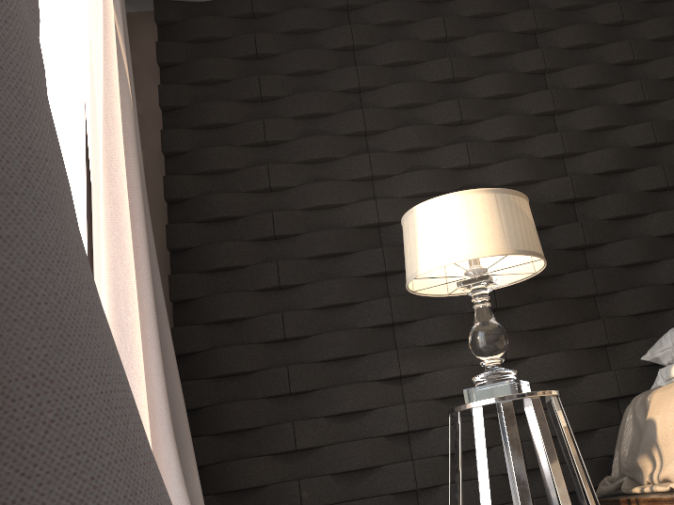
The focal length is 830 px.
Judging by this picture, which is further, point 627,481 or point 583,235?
point 583,235

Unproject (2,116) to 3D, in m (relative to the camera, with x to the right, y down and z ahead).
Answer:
(-0.15, -0.06, 0.41)

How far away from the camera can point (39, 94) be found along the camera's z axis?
44 centimetres

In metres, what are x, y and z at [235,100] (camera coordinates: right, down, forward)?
(-0.40, -0.62, 3.43)

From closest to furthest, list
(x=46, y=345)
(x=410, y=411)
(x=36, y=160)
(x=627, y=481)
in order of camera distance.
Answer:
(x=46, y=345), (x=36, y=160), (x=627, y=481), (x=410, y=411)

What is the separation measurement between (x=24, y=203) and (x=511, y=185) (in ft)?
9.92

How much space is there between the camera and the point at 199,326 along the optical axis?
316cm

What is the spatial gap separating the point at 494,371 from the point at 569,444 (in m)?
0.31

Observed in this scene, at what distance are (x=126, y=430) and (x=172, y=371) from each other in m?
2.48

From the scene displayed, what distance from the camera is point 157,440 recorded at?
2.38 m

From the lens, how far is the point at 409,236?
2635 mm

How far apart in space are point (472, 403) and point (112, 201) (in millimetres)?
1178

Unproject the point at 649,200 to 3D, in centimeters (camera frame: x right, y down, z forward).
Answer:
(127, -21, 324)

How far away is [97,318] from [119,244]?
207 centimetres

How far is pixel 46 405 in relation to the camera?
0.38m

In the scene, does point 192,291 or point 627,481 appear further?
point 192,291

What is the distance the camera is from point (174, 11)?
3.55 m

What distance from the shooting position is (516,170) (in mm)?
3272

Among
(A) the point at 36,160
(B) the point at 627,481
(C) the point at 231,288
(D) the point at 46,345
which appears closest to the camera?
(D) the point at 46,345

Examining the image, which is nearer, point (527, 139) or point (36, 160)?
point (36, 160)

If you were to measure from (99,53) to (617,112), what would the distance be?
80.6 inches

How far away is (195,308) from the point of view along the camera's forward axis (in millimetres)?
3190

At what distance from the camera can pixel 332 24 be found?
139 inches
